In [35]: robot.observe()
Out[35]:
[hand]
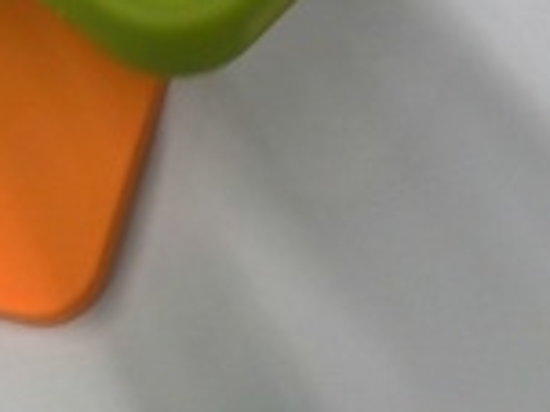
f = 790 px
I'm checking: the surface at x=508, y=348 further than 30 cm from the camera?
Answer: Nope
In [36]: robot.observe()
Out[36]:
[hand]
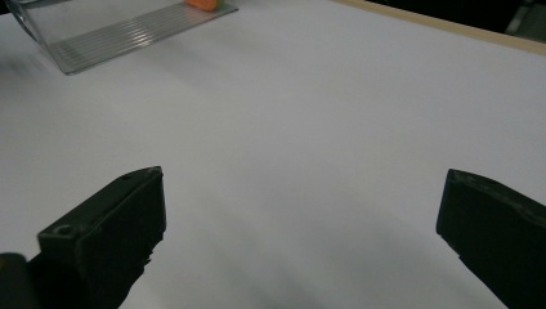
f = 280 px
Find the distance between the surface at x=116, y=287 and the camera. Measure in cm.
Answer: 6.6
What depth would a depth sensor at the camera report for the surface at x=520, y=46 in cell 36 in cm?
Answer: 35.9
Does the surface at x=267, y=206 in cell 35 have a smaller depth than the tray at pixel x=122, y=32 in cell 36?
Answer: Yep
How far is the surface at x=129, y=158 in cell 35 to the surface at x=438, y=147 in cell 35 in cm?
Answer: 8.2
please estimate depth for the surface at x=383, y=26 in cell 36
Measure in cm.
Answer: 36.6
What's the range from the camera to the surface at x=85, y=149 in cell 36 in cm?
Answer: 22.5
